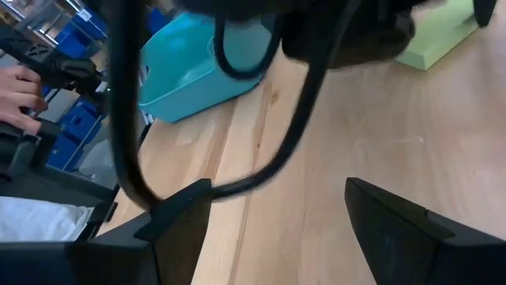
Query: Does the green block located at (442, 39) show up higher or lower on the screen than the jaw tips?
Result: higher
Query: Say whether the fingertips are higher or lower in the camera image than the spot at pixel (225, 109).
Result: lower
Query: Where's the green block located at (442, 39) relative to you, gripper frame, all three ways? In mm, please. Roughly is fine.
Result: right 128, up 61, forward 107
